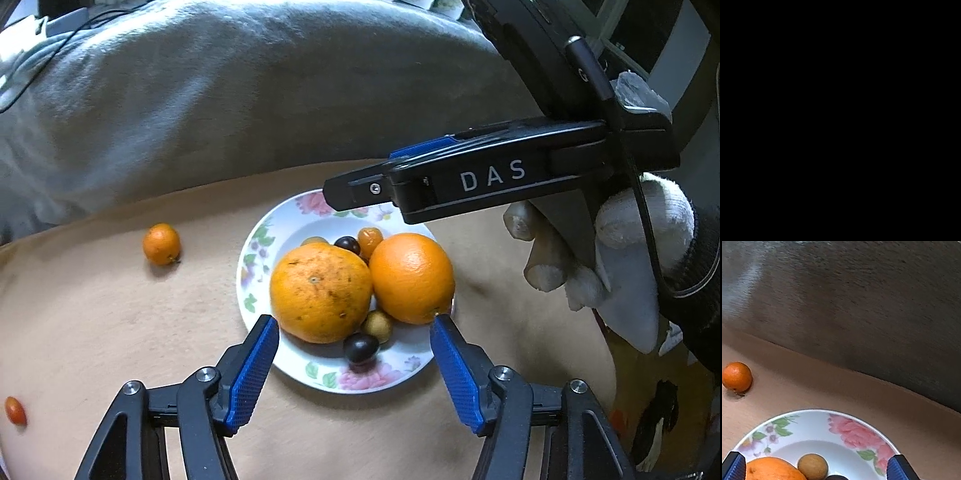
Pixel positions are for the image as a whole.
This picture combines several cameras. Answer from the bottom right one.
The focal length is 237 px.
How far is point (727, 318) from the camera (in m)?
0.245
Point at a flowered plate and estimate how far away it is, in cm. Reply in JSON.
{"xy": [851, 429], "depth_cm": 19.2}
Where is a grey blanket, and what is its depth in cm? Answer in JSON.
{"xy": [890, 268], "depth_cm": 10.4}
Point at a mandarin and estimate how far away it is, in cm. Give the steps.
Position in the image: (736, 376)
Edge pixels: (730, 391), (744, 363)
Size in the image = √((744 - 730)² + (391 - 363)²) = 31 px
Physical size ≈ 3.6 cm
Depth = focal length · physical size / size in the image = 237 · 3.6 / 31 = 27.5 cm
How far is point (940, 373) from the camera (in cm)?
15.4
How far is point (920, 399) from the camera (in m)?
0.198
